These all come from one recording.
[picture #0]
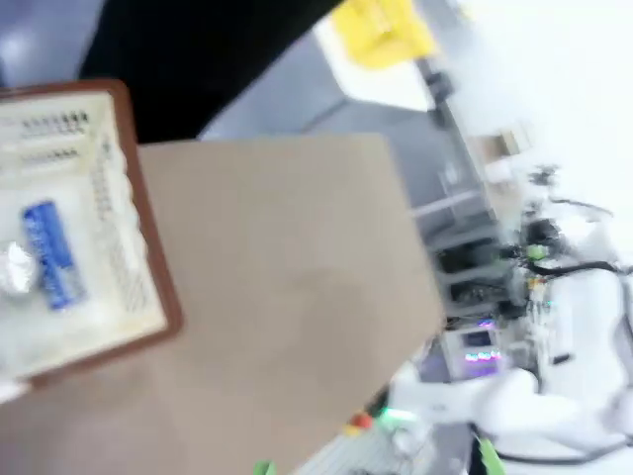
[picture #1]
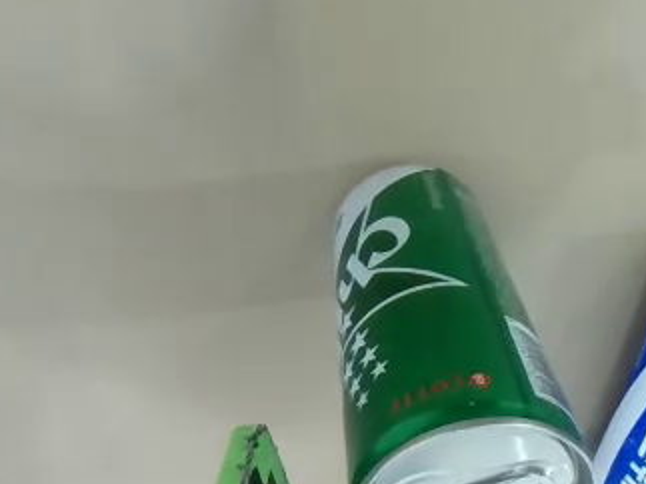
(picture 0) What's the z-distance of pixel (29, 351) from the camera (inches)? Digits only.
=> 12.8
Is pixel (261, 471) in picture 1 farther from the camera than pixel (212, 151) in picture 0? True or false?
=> false
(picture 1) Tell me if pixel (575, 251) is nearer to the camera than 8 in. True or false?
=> false
